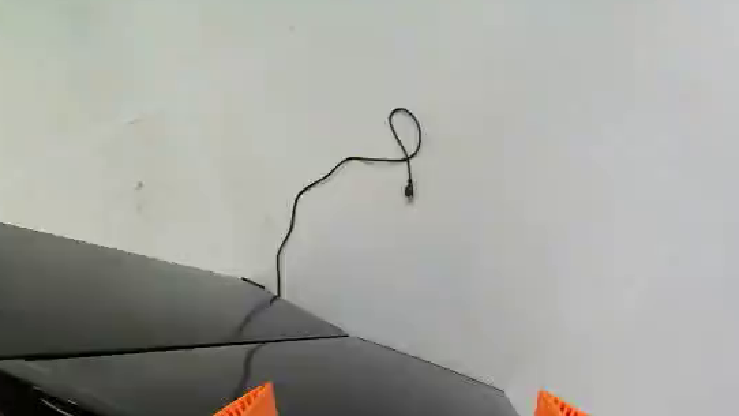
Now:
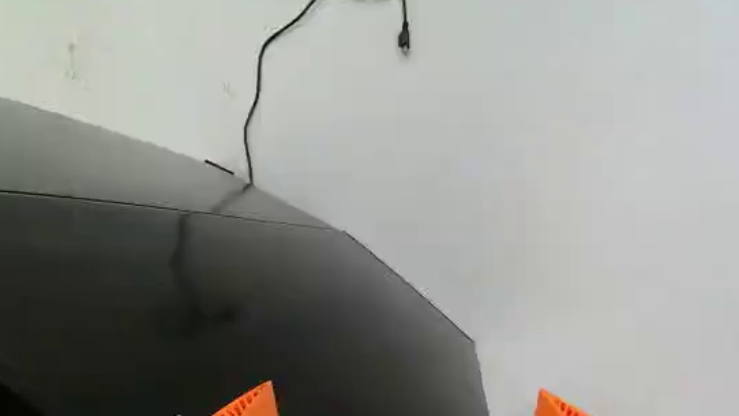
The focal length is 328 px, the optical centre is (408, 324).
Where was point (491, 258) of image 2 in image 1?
[488, 362]
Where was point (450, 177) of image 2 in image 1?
[449, 294]
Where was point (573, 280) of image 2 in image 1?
[565, 382]
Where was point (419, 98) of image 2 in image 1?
[421, 233]
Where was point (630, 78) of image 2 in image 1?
[593, 217]
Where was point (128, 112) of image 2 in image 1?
[181, 239]
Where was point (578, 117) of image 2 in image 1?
[553, 247]
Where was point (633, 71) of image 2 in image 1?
[594, 212]
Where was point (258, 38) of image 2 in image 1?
[294, 189]
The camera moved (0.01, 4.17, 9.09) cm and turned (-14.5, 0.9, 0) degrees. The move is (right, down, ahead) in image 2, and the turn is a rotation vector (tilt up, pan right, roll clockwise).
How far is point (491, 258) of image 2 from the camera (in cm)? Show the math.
Same point in image 1: (488, 362)
Lens distortion: small
Corrected for the turn = (488, 362) rotated by (14.5, -0.9, 0) degrees = (483, 279)
Shift in y = 279 − 258 = 21 px
Pixels from centre = 279 − 324 = -45 px
Depth = (focal length × move down − pixels from centre × move ahead) ÷ shift = (328 × 4.17 − (-45) × 9.09) ÷ 21 = (1367.76 − (-409.05)) ÷ 21 = 1776.81 ÷ 21 = 84.6 cm
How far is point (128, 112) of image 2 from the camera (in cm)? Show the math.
Same point in image 1: (181, 239)
Lens distortion: too large to triangulate
Depth by eye ≈ 89.5 cm
